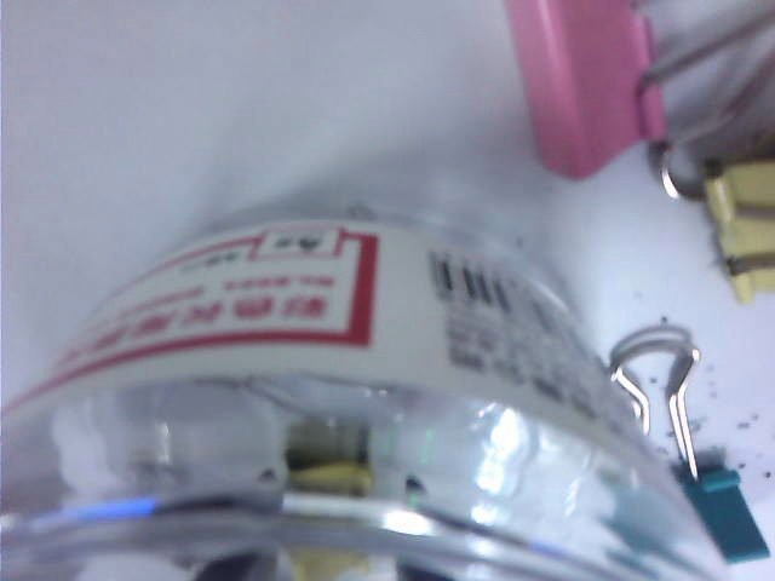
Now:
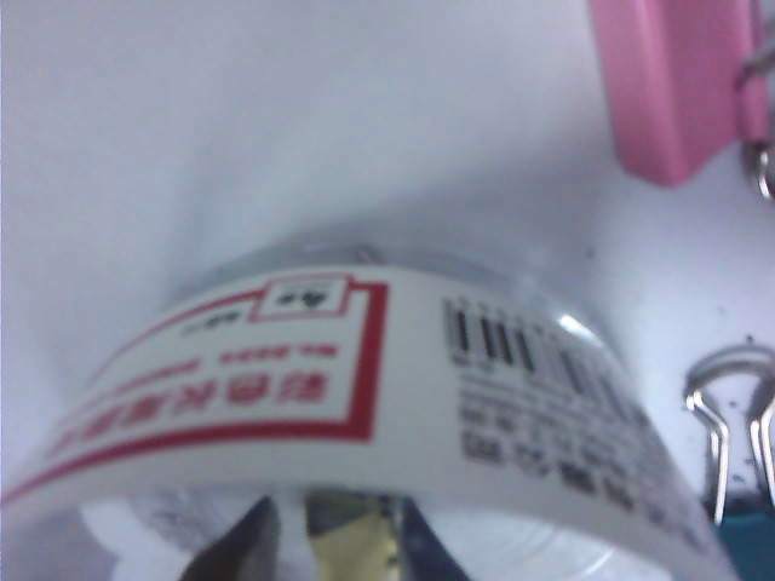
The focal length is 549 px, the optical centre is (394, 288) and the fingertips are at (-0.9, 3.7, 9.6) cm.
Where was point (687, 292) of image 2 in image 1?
[607, 276]
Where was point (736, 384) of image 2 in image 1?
[655, 361]
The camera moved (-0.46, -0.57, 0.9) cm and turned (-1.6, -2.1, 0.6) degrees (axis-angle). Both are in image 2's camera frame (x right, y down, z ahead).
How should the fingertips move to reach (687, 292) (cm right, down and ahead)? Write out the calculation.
Same point in image 1: (607, 276)
Lens distortion: small
With the camera's turn undone = (607, 276) rotated by (1.6, 2.1, -0.6) degrees = (631, 258)
Shift in x = 631 − 687 = -56 px
Pixels from centre = 631 − 394 = 237 px
Depth = (focal length × move right − pixels from centre × move ahead) / shift = (549 × (-0.46) − 237 × 0.9) / (-56) = (-252.54 − 213.3) / (-56) = -465.84 / (-56) = 8.3 cm
Right of the camera = (x − centre x) × depth / focal length = (687 − 394) × 8.3 / 549 = 4.4 cm
Down from the camera = (y − centre y) × depth / focal length = (292 − 288) × 8.3 / 549 = 0.1 cm
From the fingertips = (right, down, depth) − fingertips = (4.4, 0.1, 8.3) − (-0.9, 3.7, 9.6) = (5.3, -3.6, -1.3) cm
Between the fingers? no
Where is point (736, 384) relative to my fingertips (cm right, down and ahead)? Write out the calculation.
Same point in image 1: (655, 361)
Lens distortion: small
With the camera's turn undone = (655, 361) rotated by (1.6, 2.1, -0.6) degrees = (680, 344)
Shift in x = 680 − 736 = -56 px
Pixels from centre = 680 − 394 = 286 px
Depth = (focal length × move right − pixels from centre × move ahead) / shift = (549 × (-0.46) − 286 × 0.9) / (-56) = (-252.54 − 257.4) / (-56) = -509.94 / (-56) = 9.1 cm
Right of the camera = (x − centre x) × depth / focal length = (736 − 394) × 9.1 / 549 = 5.7 cm
Down from the camera = (y − centre y) × depth / focal length = (384 − 288) × 9.1 / 549 = 1.6 cm
From the fingertips = (right, down, depth) − fingertips = (5.7, 1.6, 9.1) − (-0.9, 3.7, 9.6) = (6.6, -2.1, -0.5) cm
Between the fingers? no
